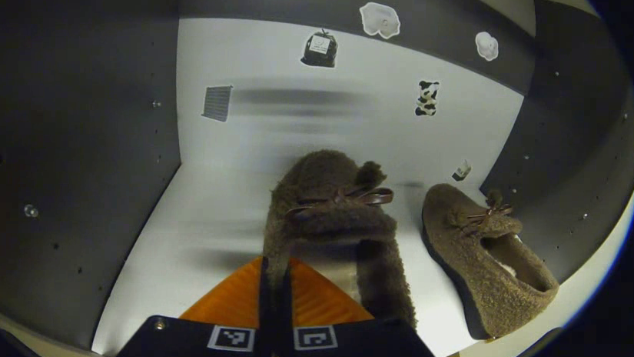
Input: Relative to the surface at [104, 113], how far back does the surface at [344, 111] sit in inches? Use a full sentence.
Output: Taking the surface at [104, 113] as the reference, the surface at [344, 111] is farther away by 6.0 in.
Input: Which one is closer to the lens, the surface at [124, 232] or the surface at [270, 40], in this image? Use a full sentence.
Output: Between the surface at [124, 232] and the surface at [270, 40], the one that comes first in depth is the surface at [124, 232].
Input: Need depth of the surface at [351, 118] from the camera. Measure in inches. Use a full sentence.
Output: The surface at [351, 118] sits 10.4 in from the camera.
